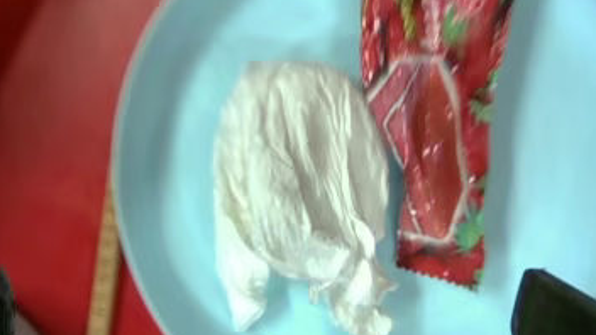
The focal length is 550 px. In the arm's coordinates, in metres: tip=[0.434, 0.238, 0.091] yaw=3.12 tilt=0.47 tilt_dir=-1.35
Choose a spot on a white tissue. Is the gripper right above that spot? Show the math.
White tissue: pixel (298, 151)
Going straight down, the gripper lands at: (291, 218)
Error right in the picture: about 0.002 m
Error up in the picture: about 0.020 m
Picture right, in the arm's axes = (cos(yaw), sin(yaw)) = (cos(3.12), sin(3.12)) = (-1.000, 0.022)
Picture up, in the arm's axes = (-sin(yaw), cos(yaw)) = (-0.022, -1.000)
Move = error right * picture right + error up * picture up = 0.002 * (-1.000, 0.022) + 0.020 * (-0.022, -1.000) = (-0.002, -0.020) m
Target = tip + move = (0.434, 0.238) + (-0.002, -0.020) = (0.432, 0.218) m
Length of the move = sqrt((-0.002)^2 + (-0.020)^2) = 0.02010 m
Lined up (within 0.02 m)? 0.02010 >= 0.02, so no
